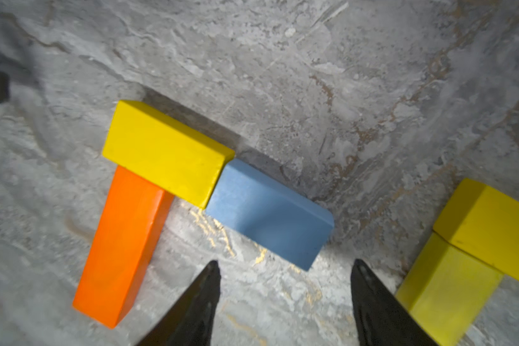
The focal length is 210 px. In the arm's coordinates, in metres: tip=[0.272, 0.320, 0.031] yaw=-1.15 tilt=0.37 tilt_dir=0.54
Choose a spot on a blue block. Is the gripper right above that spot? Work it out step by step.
Blue block: pixel (269, 212)
Where the gripper would land: (289, 257)
Offset right in the image: about -0.010 m
Offset up in the image: about 0.021 m
Image right, in the arm's axes = (cos(yaw), sin(yaw)) = (cos(-1.15), sin(-1.15)) = (0.408, -0.913)
Image up, in the arm's axes = (-sin(yaw), cos(yaw)) = (0.913, 0.408)
Move = offset right * image right + offset up * image up = -0.010 * (0.408, -0.913) + 0.021 * (0.913, 0.408) = (0.015, 0.018) m
Goal = tip + move = (0.272, 0.320) + (0.015, 0.018) = (0.287, 0.338) m
Length of the move = sqrt(0.015^2 + 0.018^2) = 0.023 m
Lined up (within 0.02 m)? 0.023 >= 0.02, so no
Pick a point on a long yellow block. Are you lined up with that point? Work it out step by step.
Long yellow block: pixel (446, 288)
Where the gripper would land: (289, 257)
Offset right in the image: about 0.076 m
Offset up in the image: about -0.011 m
Image right, in the arm's axes = (cos(yaw), sin(yaw)) = (cos(-1.15), sin(-1.15)) = (0.408, -0.913)
Image up, in the arm's axes = (-sin(yaw), cos(yaw)) = (0.913, 0.408)
Move = offset right * image right + offset up * image up = 0.076 * (0.408, -0.913) + (-0.011) * (0.913, 0.408) = (0.021, -0.074) m
Goal = tip + move = (0.272, 0.320) + (0.021, -0.074) = (0.293, 0.246) m
Length of the move = sqrt(0.021^2 + (-0.074)^2) = 0.077 m
Lined up (within 0.02 m)? 0.077 >= 0.02, so no
